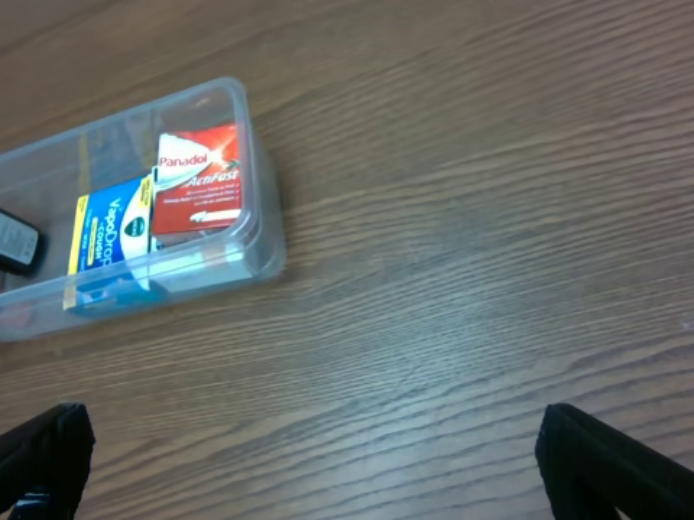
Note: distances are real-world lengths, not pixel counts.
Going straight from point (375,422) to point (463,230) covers 15.2 cm.
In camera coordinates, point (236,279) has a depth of 36.3 cm.
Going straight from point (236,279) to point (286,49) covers 25.1 cm.
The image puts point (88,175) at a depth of 39.8 cm.
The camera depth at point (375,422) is 32.0 cm.
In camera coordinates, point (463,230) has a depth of 35.6 cm.
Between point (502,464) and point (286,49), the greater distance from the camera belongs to point (286,49).
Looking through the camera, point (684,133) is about 34.6 cm away.
